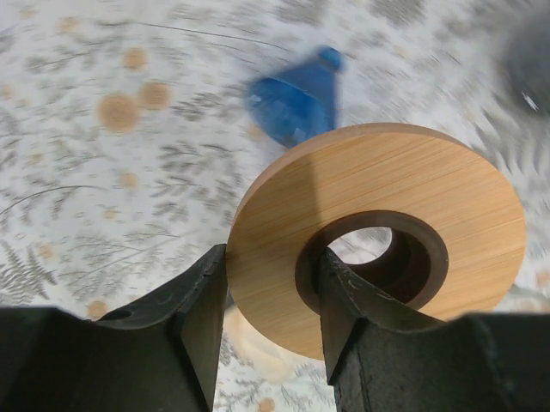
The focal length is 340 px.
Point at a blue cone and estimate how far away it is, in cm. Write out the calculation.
Location: (290, 103)
Edges: (257, 123), (335, 84)
Apparent span = sqrt((335 - 257)^2 + (123 - 84)^2) = 87 px
Real span: about 8.6 cm
Distance = focal length * real span / apparent span = 340 * 8.6 / 87 = 33.6 cm
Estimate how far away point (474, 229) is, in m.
0.125
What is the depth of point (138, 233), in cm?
35.1
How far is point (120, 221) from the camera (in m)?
0.348
